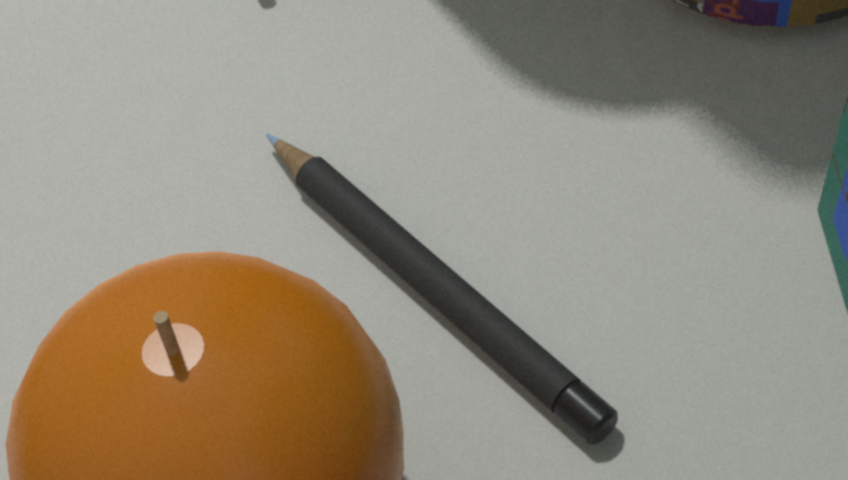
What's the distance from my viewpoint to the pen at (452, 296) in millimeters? 320 millimetres, roughly.
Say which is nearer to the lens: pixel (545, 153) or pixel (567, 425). That's pixel (567, 425).
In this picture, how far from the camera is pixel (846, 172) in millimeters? 312 millimetres.
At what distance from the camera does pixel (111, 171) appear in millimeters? Looks like 361 millimetres.
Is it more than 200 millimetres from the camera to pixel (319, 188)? yep
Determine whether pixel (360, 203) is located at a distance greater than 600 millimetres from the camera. nope
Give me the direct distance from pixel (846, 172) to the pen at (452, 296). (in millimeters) That's roughly 93 millimetres.
